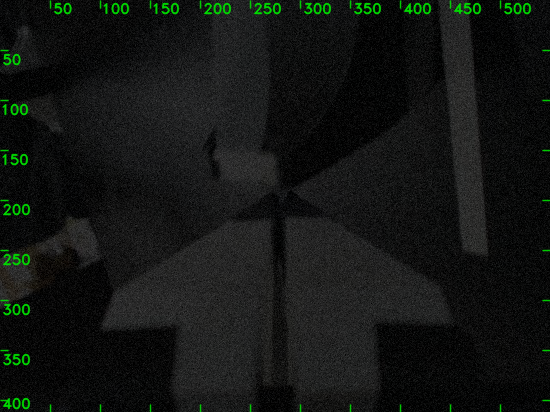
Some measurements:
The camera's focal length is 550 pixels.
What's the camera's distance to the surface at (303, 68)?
The camera is separated from the surface at (303, 68) by 14.1 centimeters.
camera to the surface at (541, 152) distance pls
The surface at (541, 152) has a depth from the camera of 16.1 centimeters.
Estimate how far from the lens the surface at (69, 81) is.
The surface at (69, 81) appears at a camera distance of 35.6 centimeters.
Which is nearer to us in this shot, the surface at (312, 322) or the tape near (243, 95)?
Checking the surface at (312, 322) against the tape near (243, 95), the one with less depth is the surface at (312, 322).
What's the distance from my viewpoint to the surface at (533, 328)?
Judging by eye, the surface at (533, 328) is 18.6 centimeters from the camera.
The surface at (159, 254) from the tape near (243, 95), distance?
Measured in 3D, the distance from the surface at (159, 254) to the tape near (243, 95) is 22.7 centimeters.
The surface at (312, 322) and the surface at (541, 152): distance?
The vector from the surface at (312, 322) to the surface at (541, 152) has a length of 12.7 centimeters.
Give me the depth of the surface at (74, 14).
Relative to the camera, the surface at (74, 14) sits at a depth of 31.9 centimeters.
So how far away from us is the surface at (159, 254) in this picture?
Along the camera's viewing axis, the surface at (159, 254) is 35.6 centimeters out.
